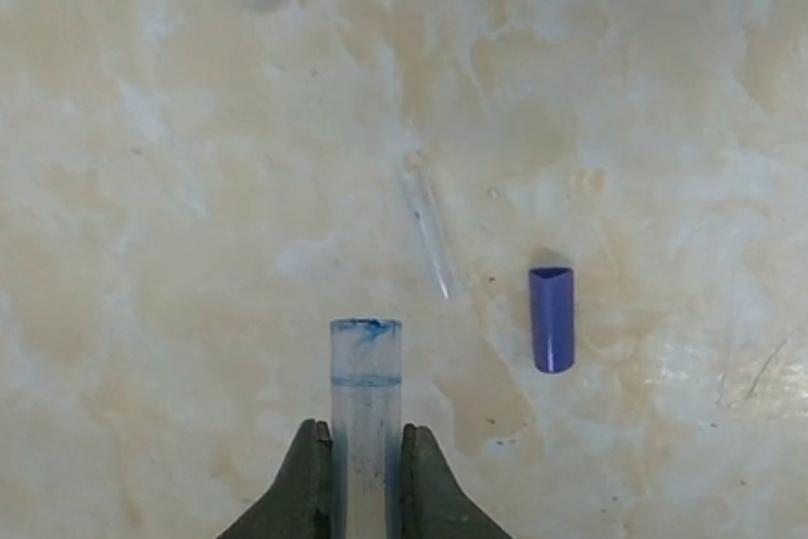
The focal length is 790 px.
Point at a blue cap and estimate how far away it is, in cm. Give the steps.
Pixel: (550, 279)
Edge pixels: (551, 266), (551, 373)
Apparent span = 373 - 266 = 107 px
Actual span ≈ 3.2 cm
Distance = focal length · actual span / apparent span = 790 · 3.2 / 107 = 23.6 cm
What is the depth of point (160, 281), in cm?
28.8
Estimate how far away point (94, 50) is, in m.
0.26
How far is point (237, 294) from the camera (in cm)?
27.8
